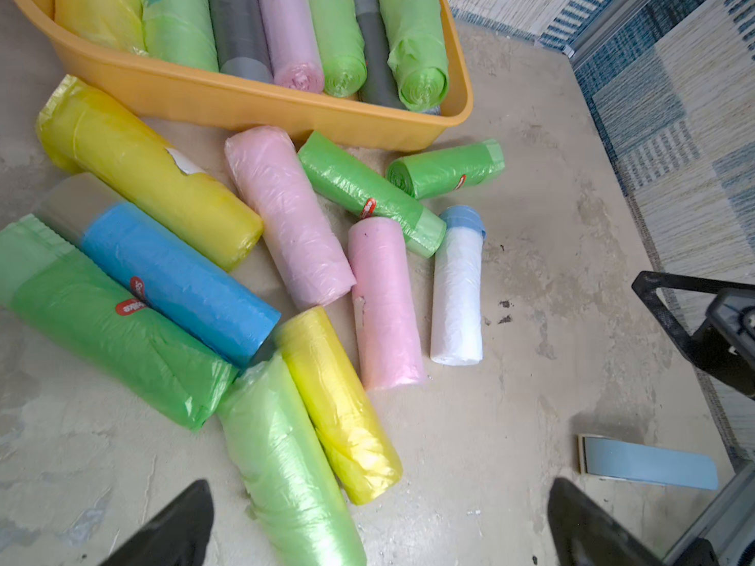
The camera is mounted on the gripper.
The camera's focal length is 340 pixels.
Sweeping the bright green roll at (25, 267) closer to the pink roll at (260, 152): fingers go on which side of the bright green roll at (25, 267), right or left, in the camera view? Answer: left
If you cropped inward from the right edge of this photo, which would be cut off first, the pink roll at (260, 152) or the bright green roll at (25, 267)? Answer: the pink roll
